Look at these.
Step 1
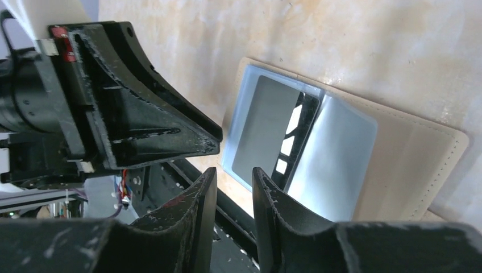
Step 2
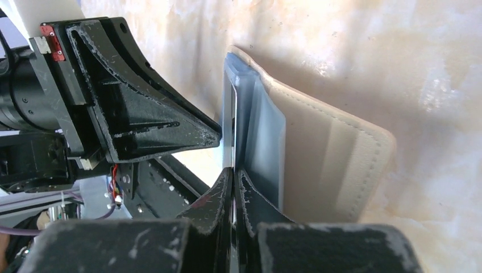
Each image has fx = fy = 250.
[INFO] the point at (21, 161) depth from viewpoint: 32.3 cm
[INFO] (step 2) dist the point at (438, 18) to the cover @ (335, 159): 7.8 cm
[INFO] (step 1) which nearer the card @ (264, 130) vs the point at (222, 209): the card @ (264, 130)
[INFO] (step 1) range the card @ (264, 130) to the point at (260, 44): 7.1 cm
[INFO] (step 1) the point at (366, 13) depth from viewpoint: 14.0 cm
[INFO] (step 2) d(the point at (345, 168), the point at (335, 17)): 8.5 cm
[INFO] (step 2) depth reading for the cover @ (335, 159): 13.7 cm
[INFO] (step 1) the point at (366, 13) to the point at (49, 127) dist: 22.4 cm
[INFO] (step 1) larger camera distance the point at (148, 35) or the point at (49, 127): the point at (148, 35)
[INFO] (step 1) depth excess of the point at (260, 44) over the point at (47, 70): 5.4 cm
